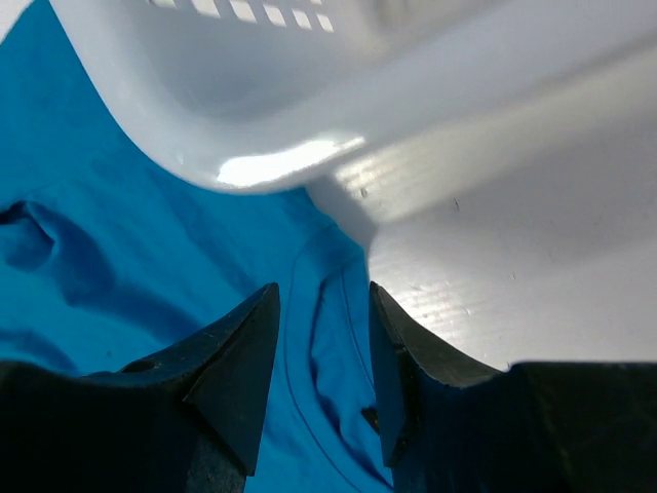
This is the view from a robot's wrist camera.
### Is the spot at pixel column 317, row 400 less than 6 inches from the camera? Reply YES or NO.
NO

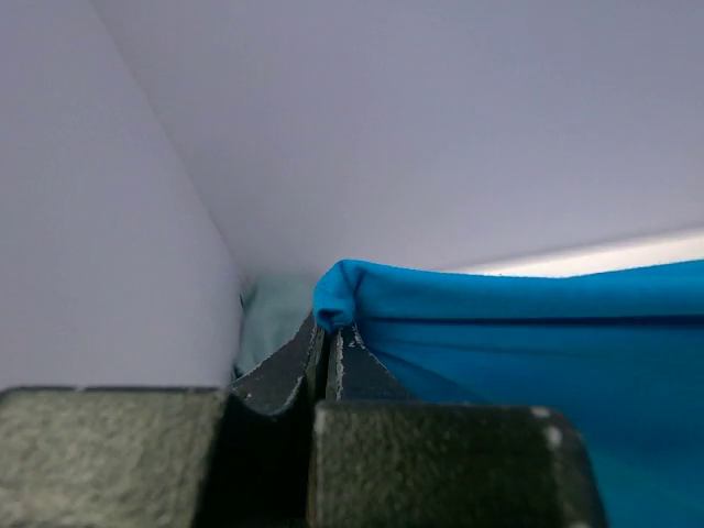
### Is the spot at pixel column 298, row 270 less than 20 inches from the camera? Reply YES or NO.
NO

